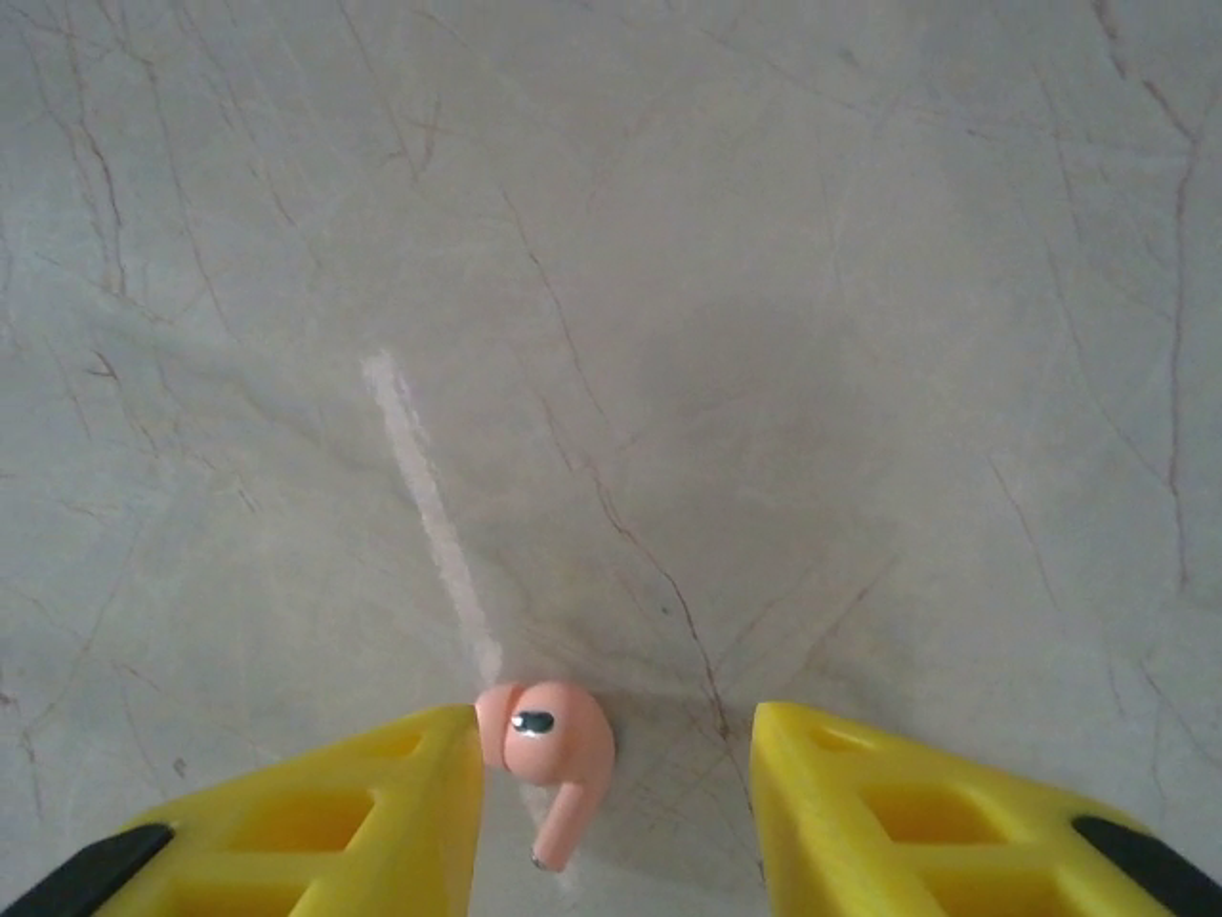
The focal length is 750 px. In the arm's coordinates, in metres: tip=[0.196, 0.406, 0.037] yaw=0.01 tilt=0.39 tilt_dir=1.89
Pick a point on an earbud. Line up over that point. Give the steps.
Earbud: pixel (545, 730)
Going straight down, the gripper lands at: (633, 671)
Error right in the picture ~ -0.012 m
Error up in the picture ~ -0.005 m
Picture right, in the arm's axes = (cos(yaw), sin(yaw)) = (cos(0.01), sin(0.01)) = (1.000, 0.010)
Picture up, in the arm's axes = (-sin(yaw), cos(yaw)) = (-0.010, 1.000)
Move = error right * picture right + error up * picture up = -0.012 * (1.000, 0.010) + (-0.005) * (-0.010, 1.000) = (-0.012, -0.005) m
Goal = tip + move = (0.196, 0.406) + (-0.012, -0.005) = (0.184, 0.401) m
Distance to move = sqrt((-0.012)**2 + (-0.005)**2) = 0.013 m
Lined up before moving (within 0.02 m)? 0.013 < 0.02, so yes
